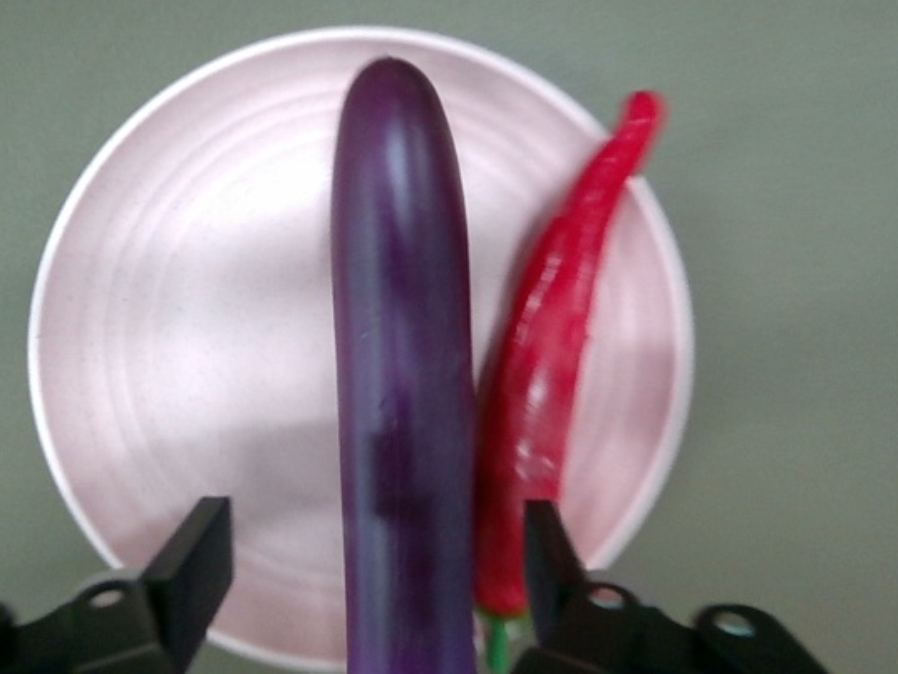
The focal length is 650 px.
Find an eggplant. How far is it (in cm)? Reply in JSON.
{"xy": [401, 250], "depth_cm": 16.2}
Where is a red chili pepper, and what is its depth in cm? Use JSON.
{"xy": [526, 404], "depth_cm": 19.8}
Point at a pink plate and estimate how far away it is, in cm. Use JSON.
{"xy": [185, 364], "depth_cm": 21.0}
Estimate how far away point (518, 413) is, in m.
0.198
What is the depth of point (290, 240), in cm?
20.9
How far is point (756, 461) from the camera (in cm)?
23.2
